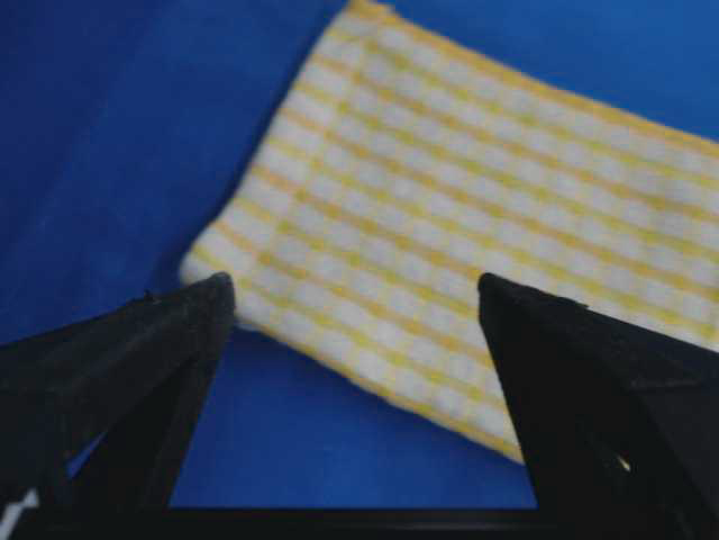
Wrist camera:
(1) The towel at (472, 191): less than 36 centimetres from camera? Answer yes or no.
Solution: Yes
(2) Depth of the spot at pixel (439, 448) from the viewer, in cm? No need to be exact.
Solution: It's 23 centimetres away.
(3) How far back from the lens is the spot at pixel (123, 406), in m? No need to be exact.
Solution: I'd estimate 0.11 metres.
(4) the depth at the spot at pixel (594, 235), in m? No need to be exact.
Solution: Its depth is about 0.25 metres.
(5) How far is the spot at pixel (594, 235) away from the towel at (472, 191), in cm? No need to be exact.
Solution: approx 5 centimetres
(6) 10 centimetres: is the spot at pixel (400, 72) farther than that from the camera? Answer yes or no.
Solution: Yes
